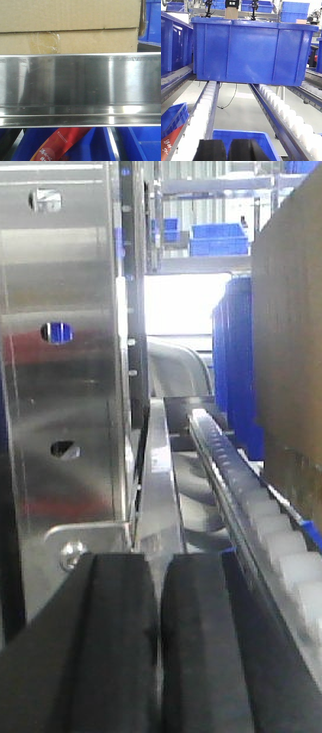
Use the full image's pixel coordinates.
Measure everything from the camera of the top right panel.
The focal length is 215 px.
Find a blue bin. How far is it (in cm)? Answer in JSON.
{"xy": [253, 46], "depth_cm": 61.0}
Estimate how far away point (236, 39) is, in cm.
60.9
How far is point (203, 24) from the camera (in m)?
0.60
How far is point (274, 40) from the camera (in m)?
0.63
